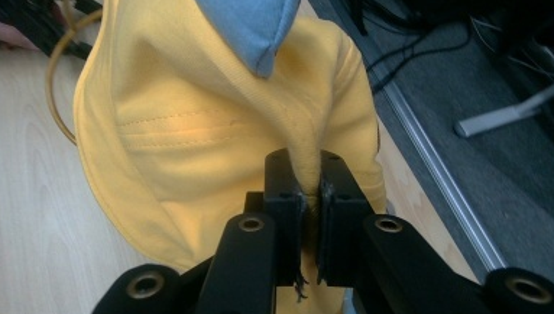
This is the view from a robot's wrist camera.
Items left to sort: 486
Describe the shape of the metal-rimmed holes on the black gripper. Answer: round
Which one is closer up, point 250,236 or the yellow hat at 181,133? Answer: point 250,236
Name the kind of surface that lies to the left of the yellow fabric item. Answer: light wood-look surface
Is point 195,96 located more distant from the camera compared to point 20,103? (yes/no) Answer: No
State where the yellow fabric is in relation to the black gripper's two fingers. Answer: Part of the yellow fabric is pinched between the gripper's two black fingers.
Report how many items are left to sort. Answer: 486 items
